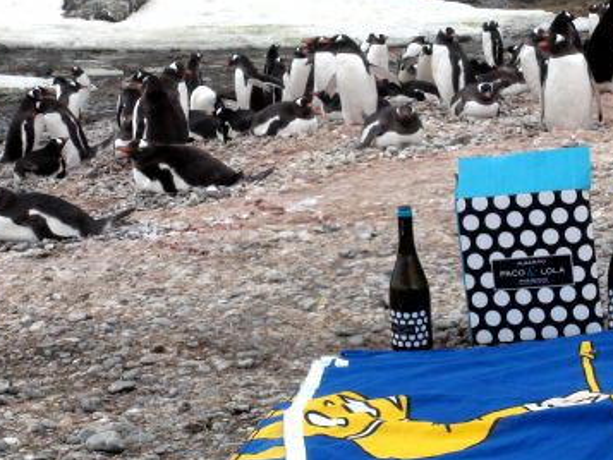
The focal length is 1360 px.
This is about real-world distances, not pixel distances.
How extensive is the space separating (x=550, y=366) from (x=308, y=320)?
137 cm

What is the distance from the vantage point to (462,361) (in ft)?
15.6

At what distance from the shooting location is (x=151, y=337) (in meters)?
5.57

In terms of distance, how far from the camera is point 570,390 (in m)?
4.26

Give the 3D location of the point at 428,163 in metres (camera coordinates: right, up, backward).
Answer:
(0.78, 0.43, -8.76)

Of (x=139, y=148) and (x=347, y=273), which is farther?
(x=139, y=148)

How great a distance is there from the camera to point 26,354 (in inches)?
219

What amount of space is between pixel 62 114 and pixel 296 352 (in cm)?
689

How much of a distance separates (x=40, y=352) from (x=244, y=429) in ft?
4.54

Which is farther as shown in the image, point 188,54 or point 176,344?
point 188,54

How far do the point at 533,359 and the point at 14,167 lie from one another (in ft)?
22.7

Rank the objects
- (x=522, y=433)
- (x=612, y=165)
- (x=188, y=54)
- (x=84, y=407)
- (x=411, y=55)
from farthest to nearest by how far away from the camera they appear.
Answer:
(x=188, y=54) → (x=411, y=55) → (x=612, y=165) → (x=84, y=407) → (x=522, y=433)

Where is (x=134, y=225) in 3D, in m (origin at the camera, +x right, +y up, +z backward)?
(-0.98, 0.02, -7.86)

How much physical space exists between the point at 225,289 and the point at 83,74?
30.7 feet

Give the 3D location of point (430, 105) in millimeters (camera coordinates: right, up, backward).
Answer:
(1098, 1105, -12074)

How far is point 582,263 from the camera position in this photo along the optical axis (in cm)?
485

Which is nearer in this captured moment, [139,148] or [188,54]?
[139,148]

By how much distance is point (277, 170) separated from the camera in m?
9.21

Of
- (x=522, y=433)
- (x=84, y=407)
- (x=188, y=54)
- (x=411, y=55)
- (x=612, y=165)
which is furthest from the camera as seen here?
(x=188, y=54)

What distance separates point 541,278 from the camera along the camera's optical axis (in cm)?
488

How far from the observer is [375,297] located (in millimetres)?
5821

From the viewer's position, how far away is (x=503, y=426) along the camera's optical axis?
13.2ft

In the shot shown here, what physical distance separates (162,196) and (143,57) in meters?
11.4
